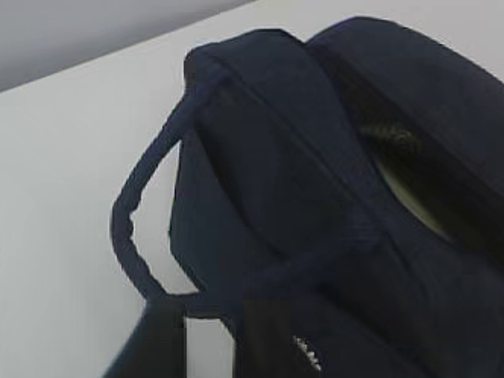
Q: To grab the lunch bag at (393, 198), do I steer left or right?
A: Right, judging by the image.
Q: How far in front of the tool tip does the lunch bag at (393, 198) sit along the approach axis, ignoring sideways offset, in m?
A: Roughly 0.175 meters ahead of the tips.
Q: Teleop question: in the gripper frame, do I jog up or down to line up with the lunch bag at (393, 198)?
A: Move down.
